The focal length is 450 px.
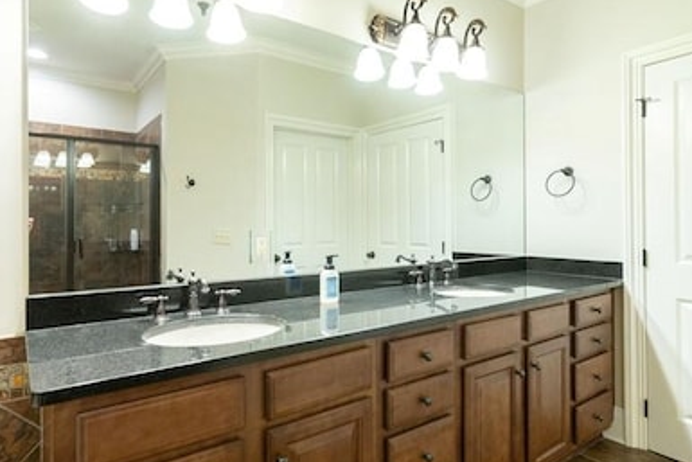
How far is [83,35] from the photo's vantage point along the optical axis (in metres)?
1.45

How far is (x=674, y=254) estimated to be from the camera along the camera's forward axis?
2217 millimetres

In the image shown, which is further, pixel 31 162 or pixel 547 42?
pixel 547 42

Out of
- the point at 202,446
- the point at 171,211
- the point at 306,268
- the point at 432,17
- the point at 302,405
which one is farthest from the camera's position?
the point at 432,17

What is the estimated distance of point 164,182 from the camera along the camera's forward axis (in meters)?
1.59

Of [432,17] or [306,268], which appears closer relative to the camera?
[306,268]

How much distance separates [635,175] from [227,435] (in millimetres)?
2313

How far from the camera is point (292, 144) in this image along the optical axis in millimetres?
1960

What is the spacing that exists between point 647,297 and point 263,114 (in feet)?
6.84

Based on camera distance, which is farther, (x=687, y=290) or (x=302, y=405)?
(x=687, y=290)

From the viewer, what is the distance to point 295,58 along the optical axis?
6.41 ft

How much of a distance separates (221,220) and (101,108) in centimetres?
54

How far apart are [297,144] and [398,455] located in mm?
1306

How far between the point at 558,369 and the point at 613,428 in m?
0.82

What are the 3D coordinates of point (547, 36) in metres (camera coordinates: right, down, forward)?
(1.17, -1.12, 2.73)

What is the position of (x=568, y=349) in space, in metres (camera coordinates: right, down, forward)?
(1.00, 0.54, 2.01)

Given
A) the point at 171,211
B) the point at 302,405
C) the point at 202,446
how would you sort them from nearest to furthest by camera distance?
the point at 202,446
the point at 302,405
the point at 171,211

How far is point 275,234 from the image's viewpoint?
186cm

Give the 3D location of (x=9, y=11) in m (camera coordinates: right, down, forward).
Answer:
(-0.94, -0.61, 1.26)

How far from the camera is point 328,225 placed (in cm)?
204

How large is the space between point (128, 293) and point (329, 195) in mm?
977

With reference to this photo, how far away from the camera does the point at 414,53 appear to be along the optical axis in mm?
2167

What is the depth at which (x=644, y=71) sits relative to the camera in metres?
2.33
